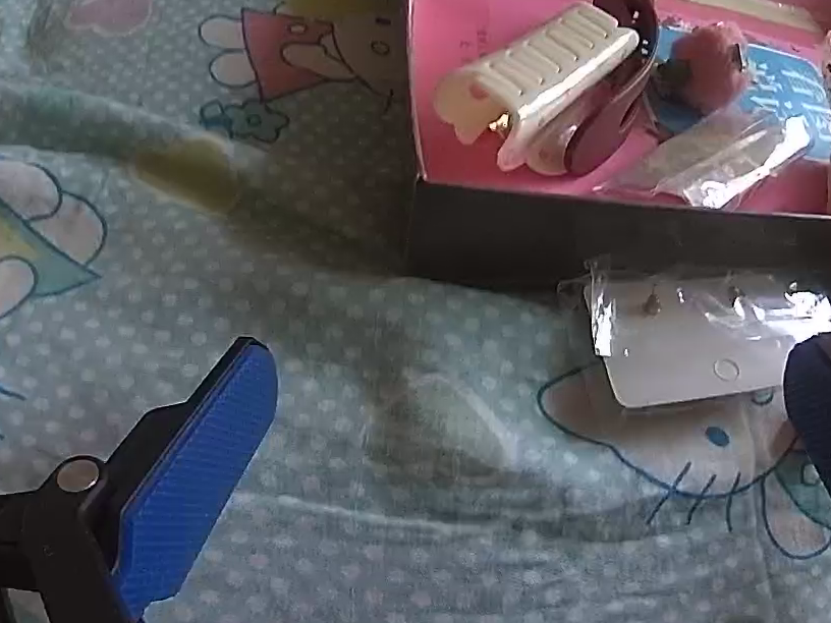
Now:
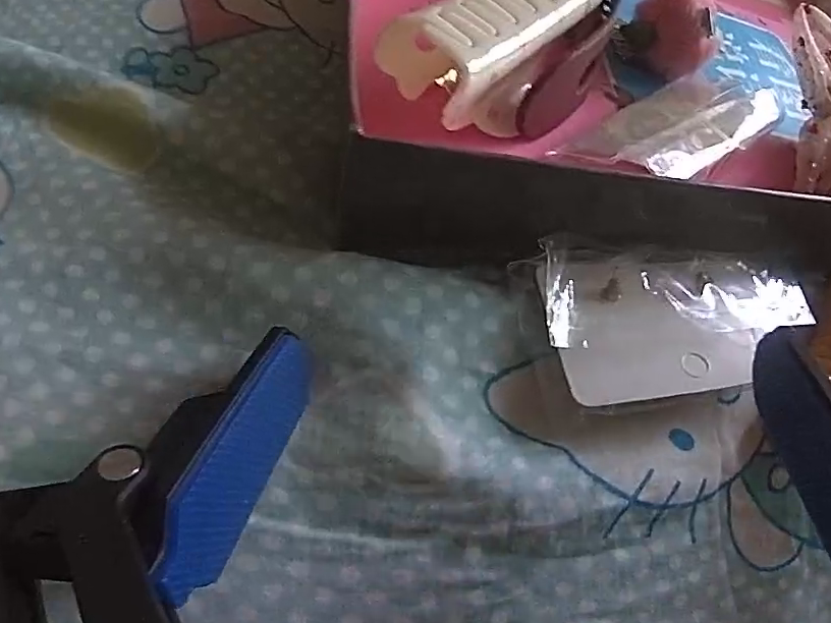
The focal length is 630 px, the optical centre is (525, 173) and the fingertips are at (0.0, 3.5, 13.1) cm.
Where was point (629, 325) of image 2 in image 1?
[666, 335]
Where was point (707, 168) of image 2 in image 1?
[740, 196]
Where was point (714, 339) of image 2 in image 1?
[744, 346]
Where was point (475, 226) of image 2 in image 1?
[528, 255]
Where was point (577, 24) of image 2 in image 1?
[617, 68]
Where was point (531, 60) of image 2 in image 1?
[575, 104]
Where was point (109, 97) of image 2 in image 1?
[192, 148]
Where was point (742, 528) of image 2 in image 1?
[777, 519]
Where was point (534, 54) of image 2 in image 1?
[578, 98]
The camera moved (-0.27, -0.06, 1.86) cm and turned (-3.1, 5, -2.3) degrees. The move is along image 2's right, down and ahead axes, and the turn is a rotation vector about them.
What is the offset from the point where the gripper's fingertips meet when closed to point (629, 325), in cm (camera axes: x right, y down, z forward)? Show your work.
Same point in image 1: (666, 335)
Lens distortion: too large to triangulate
Estimated depth ≈ 13.9 cm
Right of the camera ≈ 2.4 cm
Down from the camera ≈ 3.5 cm
From the fingertips = (right, down, depth) - fingertips = (2.4, 3.5, 13.9) - (0.0, 3.5, 13.1) = (2.4, 0.0, 0.8) cm
Between the fingers? maybe
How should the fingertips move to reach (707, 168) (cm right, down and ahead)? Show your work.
Same point in image 1: (740, 196)
Lens distortion: too large to triangulate
Estimated depth ≈ 17.9 cm
Right of the camera = (x - centre x) * depth / focal length = (707 - 525) * 17.9 / 630 = 5.2 cm
Down from the camera = (y - centre y) * depth / focal length = (168 - 173) * 17.9 / 630 = -0.1 cm
From the fingertips = (right, down, depth) - fingertips = (5.2, -0.1, 17.9) - (0.0, 3.5, 13.1) = (5.2, -3.6, 4.8) cm
Between the fingers? no
